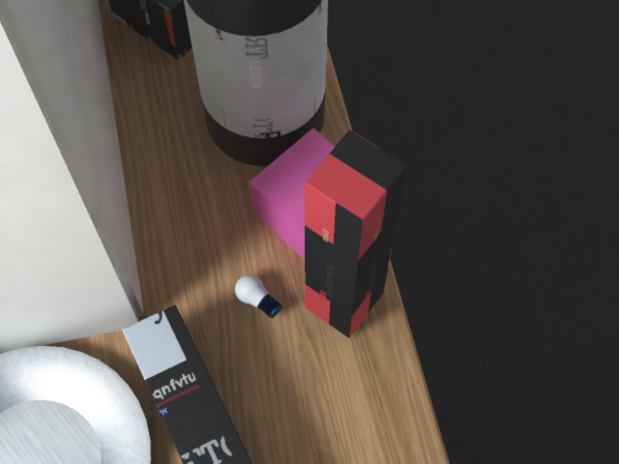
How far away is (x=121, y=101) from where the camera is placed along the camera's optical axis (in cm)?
73.2

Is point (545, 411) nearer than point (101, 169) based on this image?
No

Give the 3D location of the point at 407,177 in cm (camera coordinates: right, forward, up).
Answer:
(14.1, 141.5, 7.9)

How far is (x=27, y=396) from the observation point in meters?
0.63

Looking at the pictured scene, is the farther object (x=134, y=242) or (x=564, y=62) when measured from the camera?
(x=564, y=62)

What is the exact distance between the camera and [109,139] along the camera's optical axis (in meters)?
0.65

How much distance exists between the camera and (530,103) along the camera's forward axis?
4.815ft

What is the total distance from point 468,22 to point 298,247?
95.9cm

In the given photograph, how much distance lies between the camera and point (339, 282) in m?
0.58

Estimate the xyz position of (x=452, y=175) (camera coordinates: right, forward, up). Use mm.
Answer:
(206, 1416, 82)

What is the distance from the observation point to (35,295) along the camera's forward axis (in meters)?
0.58

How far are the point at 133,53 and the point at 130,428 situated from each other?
0.29 meters

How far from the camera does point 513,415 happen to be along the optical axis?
1267 millimetres

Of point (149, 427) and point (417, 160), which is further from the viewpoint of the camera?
point (417, 160)

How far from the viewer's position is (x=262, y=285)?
2.148 ft

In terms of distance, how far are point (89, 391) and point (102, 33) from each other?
28.3cm

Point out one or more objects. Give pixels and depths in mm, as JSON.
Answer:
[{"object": "bulb", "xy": [256, 295], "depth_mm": 649}]

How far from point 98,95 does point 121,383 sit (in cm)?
18.5
